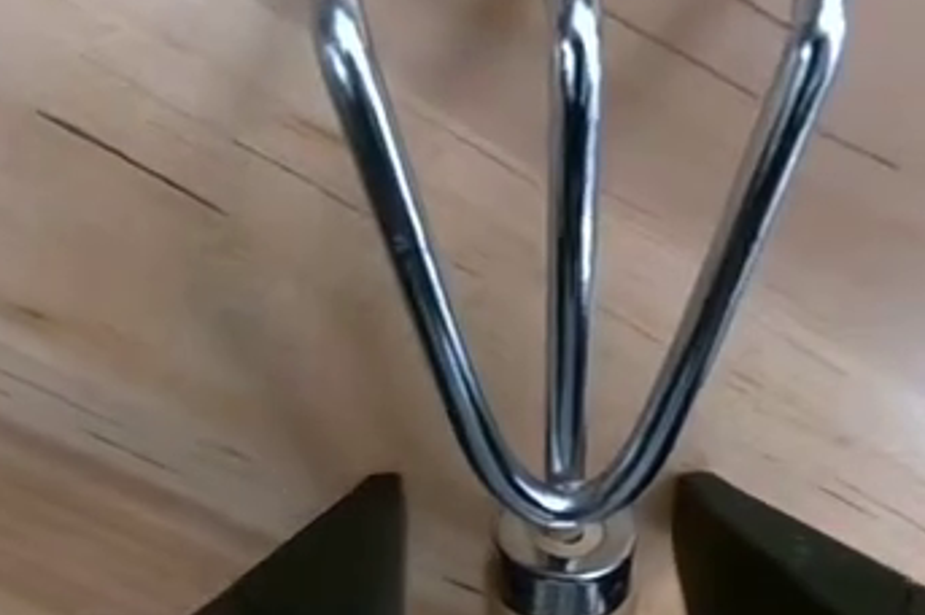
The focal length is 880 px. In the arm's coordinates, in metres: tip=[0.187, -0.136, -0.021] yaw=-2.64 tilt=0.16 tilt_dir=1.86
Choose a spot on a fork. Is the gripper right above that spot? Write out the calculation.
Fork: at (564, 384)
Spot straight below the gripper: (557, 503)
Gap right in the image ≈ -0.001 m
Gap up in the image ≈ 0.026 m
Image right, in the arm's axes = (cos(yaw), sin(yaw)) = (cos(-2.64), sin(-2.64)) = (-0.877, -0.481)
Image up, in the arm's axes = (-sin(yaw), cos(yaw)) = (0.481, -0.877)
Move = gap right × image right + gap up × image up = -0.001 × (-0.877, -0.481) + 0.026 × (0.481, -0.877) = (0.013, -0.022) m
Target = tip + move = (0.187, -0.136) + (0.013, -0.022) = (0.200, -0.158) m
Distance to move = √(0.013² + (-0.022)²) = 0.026 m
Lined up (within 0.02 m)? 0.026 ≥ 0.02, so no
